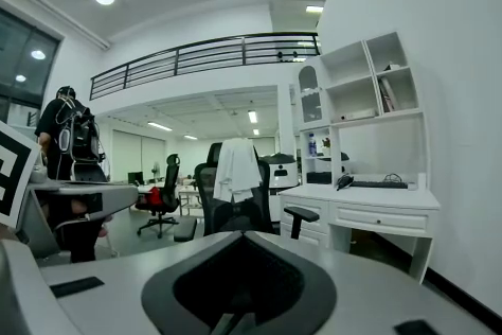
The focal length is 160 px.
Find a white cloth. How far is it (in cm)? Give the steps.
Location: (239, 175)
Opposite edges: (235, 202), (242, 139)
Size in pixels = sqrt((242 - 235)**2 + (202 - 139)**2) = 63 px
Real size ~ 43.3 cm
Depth = focal length * real size / size in pixels = 160 * 43.3 / 63 = 110.0 cm
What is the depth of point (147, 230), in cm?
204.6
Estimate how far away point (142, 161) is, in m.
5.331
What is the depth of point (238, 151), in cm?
105.8
